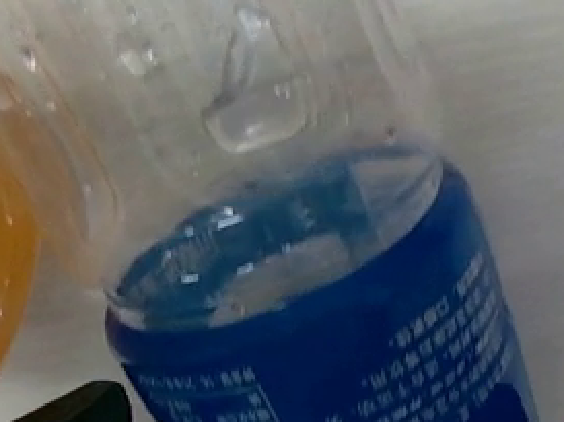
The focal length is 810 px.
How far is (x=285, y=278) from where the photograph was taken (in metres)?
0.113

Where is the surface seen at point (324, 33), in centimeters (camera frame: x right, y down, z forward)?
(0.8, -3.2, 15.5)

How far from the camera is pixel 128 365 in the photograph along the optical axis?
12.6 centimetres

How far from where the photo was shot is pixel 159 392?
4.76 inches

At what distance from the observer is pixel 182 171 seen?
16.4 centimetres

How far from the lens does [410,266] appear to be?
0.373ft

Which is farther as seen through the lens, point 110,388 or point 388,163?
point 110,388

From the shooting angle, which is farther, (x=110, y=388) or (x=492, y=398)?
(x=110, y=388)

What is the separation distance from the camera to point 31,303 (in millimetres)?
177

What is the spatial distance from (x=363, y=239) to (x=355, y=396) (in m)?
0.022

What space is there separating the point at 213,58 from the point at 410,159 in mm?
51

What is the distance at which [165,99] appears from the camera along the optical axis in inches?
6.32

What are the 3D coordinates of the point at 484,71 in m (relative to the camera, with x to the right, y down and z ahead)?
(0.039, -0.027, 0.156)

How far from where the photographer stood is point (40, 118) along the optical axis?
0.530 feet

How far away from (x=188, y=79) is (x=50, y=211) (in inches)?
1.51

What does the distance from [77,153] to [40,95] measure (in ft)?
0.040

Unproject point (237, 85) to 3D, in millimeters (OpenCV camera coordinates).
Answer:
(-8, -23, 159)

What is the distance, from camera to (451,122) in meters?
0.160

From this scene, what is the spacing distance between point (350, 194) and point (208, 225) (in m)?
0.022

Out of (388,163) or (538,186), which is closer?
(388,163)
